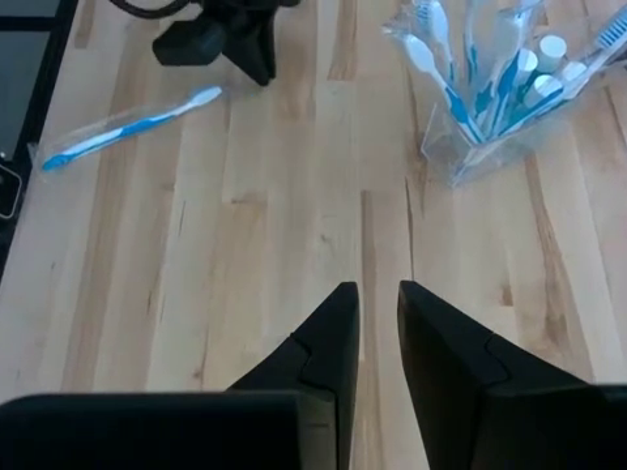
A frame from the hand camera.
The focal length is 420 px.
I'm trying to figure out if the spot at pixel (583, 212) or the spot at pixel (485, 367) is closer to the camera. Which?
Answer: spot at pixel (485, 367)
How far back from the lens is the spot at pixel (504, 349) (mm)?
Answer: 69
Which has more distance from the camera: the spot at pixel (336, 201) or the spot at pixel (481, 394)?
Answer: spot at pixel (336, 201)
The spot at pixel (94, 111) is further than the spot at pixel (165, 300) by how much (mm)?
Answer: 70
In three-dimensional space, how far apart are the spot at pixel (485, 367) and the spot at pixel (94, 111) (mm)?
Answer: 478
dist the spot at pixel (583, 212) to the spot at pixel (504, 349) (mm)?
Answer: 387
